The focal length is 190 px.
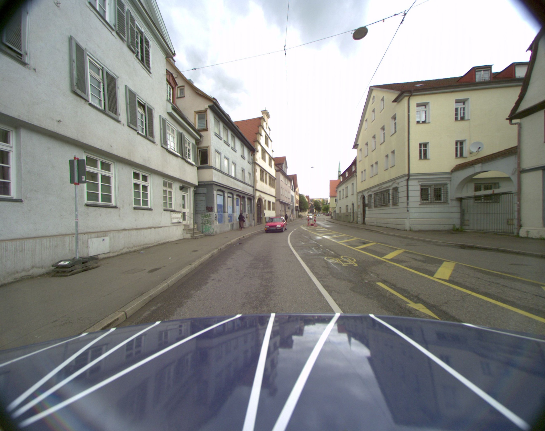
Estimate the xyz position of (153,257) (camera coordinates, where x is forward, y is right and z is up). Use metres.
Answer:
(7.37, -4.62, -1.53)

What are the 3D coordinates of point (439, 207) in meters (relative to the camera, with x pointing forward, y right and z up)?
(15.04, 13.04, 0.81)

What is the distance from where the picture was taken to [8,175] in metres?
4.28

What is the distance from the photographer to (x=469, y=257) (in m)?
7.41

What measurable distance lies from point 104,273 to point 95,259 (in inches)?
42.9

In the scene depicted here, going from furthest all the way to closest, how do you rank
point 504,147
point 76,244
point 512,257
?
point 504,147
point 512,257
point 76,244

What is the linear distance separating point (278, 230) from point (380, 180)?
12.0m

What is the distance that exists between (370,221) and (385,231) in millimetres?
5929

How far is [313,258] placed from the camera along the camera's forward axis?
7.35 metres

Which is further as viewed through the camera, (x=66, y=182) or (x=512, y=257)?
(x=512, y=257)

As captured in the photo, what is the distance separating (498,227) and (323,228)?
13.7 metres

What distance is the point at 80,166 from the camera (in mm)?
4913

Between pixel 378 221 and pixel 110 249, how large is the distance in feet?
70.9

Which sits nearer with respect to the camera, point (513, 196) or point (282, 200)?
point (513, 196)

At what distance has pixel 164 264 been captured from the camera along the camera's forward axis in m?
6.36

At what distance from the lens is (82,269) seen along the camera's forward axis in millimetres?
5037

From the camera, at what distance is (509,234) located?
12815mm

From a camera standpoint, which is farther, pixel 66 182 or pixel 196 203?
pixel 196 203

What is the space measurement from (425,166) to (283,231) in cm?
1249

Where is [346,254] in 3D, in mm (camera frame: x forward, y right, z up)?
(7832, 2983, -1523)

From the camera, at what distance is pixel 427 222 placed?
49.5 ft

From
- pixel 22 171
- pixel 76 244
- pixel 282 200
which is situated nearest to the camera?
pixel 22 171

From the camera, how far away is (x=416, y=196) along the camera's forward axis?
15.2 meters
